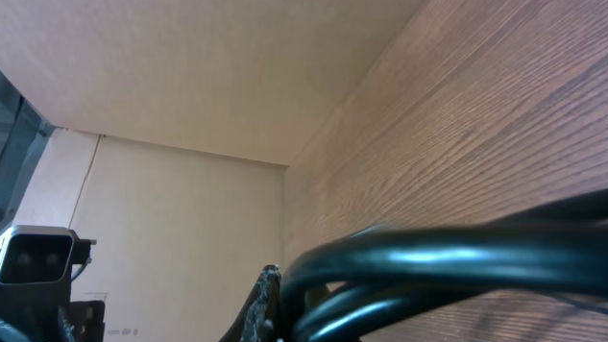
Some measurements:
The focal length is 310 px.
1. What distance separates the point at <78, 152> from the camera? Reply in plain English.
Approximately 98.7 cm.
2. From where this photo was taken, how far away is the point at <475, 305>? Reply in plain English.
35.3 cm from the camera.
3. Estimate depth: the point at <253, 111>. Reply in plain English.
Its depth is about 81.0 cm.
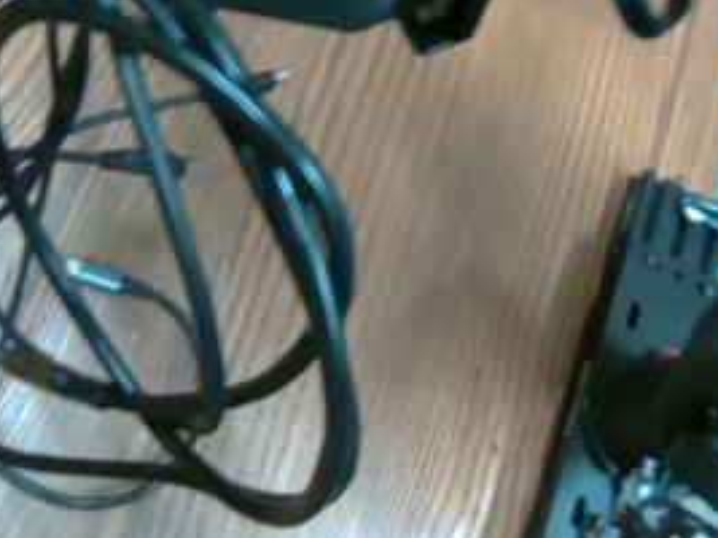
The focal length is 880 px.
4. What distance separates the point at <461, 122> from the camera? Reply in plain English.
Approximately 51.8 cm.
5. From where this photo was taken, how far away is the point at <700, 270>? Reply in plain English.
52.4 cm from the camera.
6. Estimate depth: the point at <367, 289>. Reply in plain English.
Its depth is about 47.5 cm.
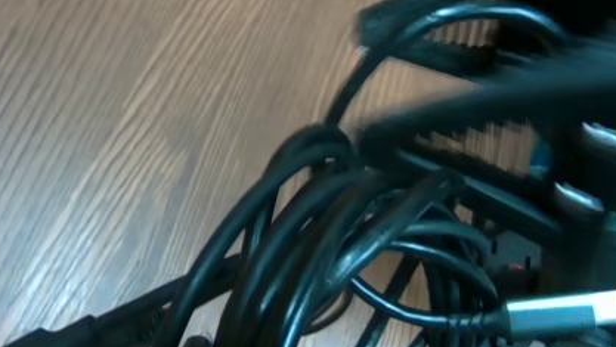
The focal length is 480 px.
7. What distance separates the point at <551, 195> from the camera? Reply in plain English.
Approximately 15.5 cm.
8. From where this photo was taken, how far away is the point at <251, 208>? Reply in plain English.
10.2 cm from the camera.
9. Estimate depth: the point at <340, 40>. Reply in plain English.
Its depth is about 54.5 cm.
